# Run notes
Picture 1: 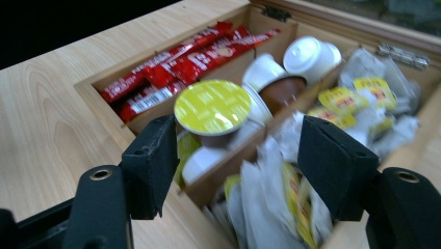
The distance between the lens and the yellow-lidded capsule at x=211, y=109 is 15.1 cm.
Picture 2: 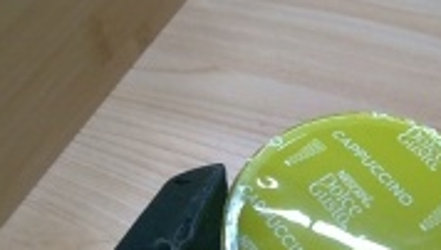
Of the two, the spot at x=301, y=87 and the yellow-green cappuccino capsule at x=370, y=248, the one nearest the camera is the yellow-green cappuccino capsule at x=370, y=248.
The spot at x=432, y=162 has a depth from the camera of 8.4 cm.
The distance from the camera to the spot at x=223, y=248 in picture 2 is 8.5 cm.
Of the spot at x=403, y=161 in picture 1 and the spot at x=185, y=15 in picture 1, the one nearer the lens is the spot at x=403, y=161 in picture 1.
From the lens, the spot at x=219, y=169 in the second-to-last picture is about 13.6 cm away.
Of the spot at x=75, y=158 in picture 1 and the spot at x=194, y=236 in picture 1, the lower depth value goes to the spot at x=194, y=236 in picture 1.
